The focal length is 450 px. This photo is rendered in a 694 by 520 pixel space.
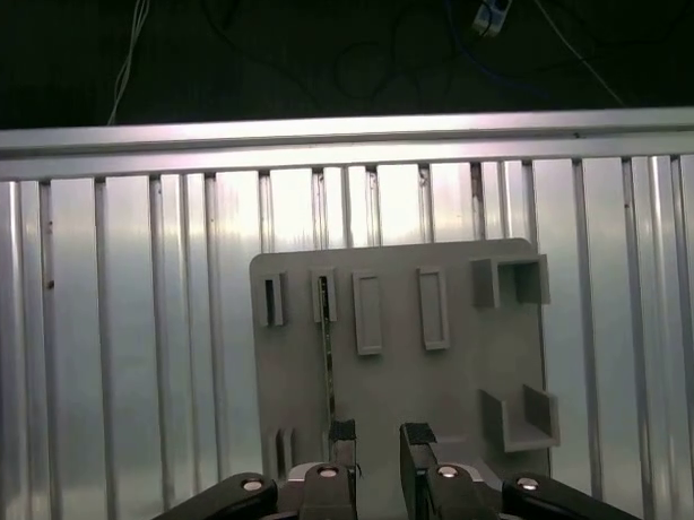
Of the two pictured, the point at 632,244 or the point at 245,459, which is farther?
the point at 632,244

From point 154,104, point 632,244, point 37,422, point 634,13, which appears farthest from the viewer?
point 634,13

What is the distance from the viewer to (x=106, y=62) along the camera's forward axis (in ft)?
3.77

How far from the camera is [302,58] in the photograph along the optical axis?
116.3 centimetres

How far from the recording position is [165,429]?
320 mm

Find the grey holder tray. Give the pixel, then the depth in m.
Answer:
(441,388), 0.321 m

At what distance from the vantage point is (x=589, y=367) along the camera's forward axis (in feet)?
1.10

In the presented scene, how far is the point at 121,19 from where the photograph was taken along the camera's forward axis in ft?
3.80

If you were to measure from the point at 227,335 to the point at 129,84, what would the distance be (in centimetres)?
106.9

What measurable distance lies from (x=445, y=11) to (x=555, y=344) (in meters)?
1.12

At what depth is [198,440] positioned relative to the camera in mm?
320

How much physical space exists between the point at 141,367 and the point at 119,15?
118.3 cm

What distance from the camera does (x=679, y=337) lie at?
0.34 m

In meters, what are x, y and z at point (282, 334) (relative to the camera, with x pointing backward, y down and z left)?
(-0.319, 0.053, 0.046)

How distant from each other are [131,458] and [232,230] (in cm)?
18.0

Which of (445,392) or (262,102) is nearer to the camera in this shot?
(445,392)

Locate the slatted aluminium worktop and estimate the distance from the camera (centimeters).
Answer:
(124,388), 32.0 centimeters

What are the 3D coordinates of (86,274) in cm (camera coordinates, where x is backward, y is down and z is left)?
(-32.4, 1.0, 18.9)

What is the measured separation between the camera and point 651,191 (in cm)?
34.6
